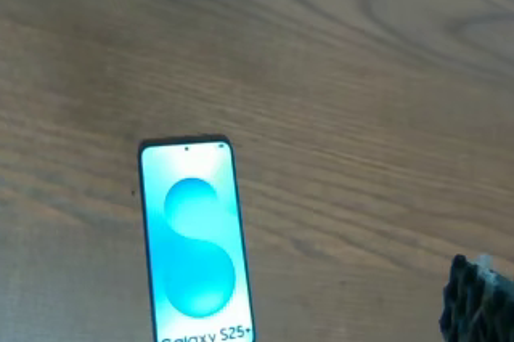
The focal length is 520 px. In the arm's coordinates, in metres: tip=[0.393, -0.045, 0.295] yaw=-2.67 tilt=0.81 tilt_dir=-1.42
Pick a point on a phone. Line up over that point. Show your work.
Phone: pixel (201, 305)
Where the gripper would land: (77, 275)
Offset right in the image ≈ 0.089 m
Offset up in the image ≈ -0.021 m
Image right, in the arm's axes = (cos(yaw), sin(yaw)) = (cos(-2.67), sin(-2.67)) = (-0.891, -0.454)
Image up, in the arm's axes = (-sin(yaw), cos(yaw)) = (0.454, -0.891)
Move = offset right * image right + offset up * image up = 0.089 * (-0.891, -0.454) + (-0.021) * (0.454, -0.891) = (-0.089, -0.022) m
Target = tip + move = (0.393, -0.045) + (-0.089, -0.022) = (0.304, -0.067) m
Length of the move = sqrt((-0.089)^2 + (-0.022)^2) = 0.092 m
Lined up already (within 0.02 m)? 0.092 >= 0.02, so no
